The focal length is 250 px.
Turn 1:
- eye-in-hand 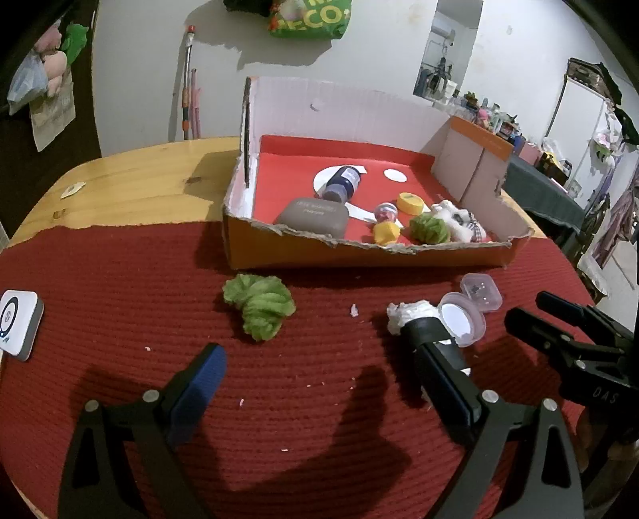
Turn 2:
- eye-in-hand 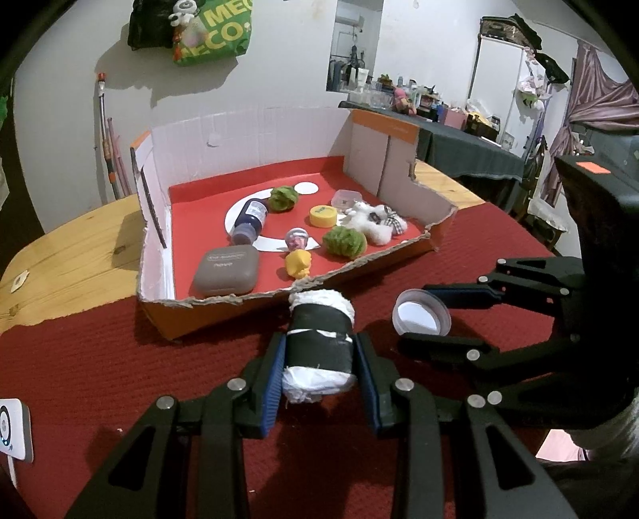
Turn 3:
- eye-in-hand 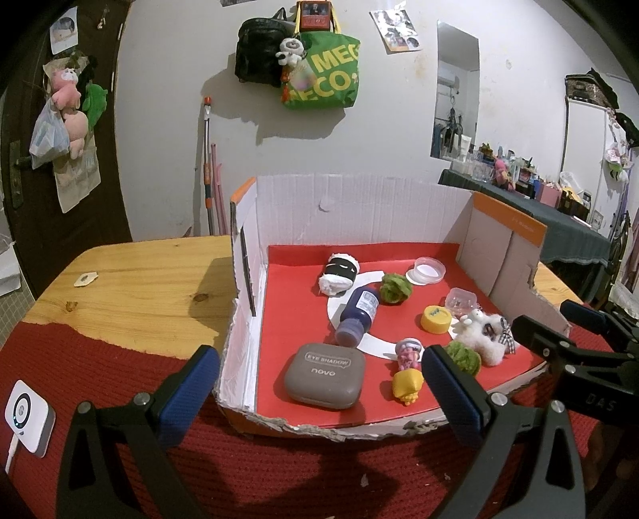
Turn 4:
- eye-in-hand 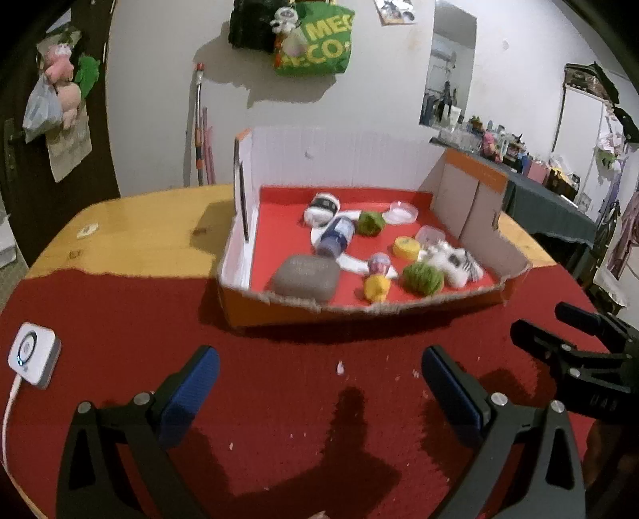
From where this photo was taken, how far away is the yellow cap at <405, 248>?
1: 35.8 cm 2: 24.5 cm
2: 24.5 cm

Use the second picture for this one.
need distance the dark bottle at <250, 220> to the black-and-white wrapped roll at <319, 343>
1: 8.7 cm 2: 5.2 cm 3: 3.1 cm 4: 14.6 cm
4: 14.6 cm

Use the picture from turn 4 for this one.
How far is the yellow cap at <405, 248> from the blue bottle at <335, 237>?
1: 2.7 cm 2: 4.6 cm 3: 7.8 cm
3: 7.8 cm

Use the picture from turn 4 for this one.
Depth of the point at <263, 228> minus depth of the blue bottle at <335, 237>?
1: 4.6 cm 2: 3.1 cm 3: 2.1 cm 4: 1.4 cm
1: 4.6 cm

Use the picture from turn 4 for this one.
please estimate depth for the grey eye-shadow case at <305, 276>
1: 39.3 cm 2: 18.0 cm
2: 18.0 cm

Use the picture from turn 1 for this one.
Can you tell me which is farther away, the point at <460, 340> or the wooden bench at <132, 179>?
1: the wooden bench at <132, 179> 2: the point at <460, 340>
1: the wooden bench at <132, 179>

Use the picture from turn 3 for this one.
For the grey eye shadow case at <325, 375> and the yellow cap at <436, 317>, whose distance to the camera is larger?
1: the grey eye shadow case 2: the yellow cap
2: the yellow cap

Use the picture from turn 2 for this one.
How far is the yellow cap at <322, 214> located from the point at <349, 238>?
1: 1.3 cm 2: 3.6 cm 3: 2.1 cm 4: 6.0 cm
4: 6.0 cm

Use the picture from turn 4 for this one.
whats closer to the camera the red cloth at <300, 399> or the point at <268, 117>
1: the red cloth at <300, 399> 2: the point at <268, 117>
1: the red cloth at <300, 399>

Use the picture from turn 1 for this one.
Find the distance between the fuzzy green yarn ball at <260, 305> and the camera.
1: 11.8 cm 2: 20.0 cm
1: 11.8 cm

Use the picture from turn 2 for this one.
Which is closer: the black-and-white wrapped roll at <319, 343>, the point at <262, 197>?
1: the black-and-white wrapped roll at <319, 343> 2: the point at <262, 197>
1: the black-and-white wrapped roll at <319, 343>

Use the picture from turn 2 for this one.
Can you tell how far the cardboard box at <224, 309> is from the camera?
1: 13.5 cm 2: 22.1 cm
1: 13.5 cm

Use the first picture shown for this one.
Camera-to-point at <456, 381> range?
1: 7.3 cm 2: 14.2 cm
1: 7.3 cm

